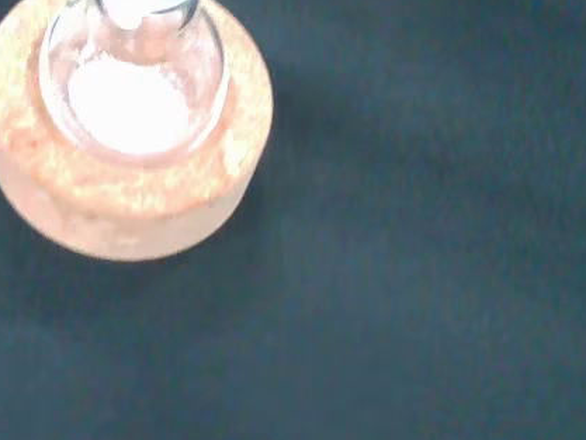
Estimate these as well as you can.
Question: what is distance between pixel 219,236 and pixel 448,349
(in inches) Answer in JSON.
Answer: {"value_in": 3.0}

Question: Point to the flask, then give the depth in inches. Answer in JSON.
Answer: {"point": [137, 79], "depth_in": 8.7}

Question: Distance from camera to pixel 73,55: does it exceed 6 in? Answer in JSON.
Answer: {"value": true}

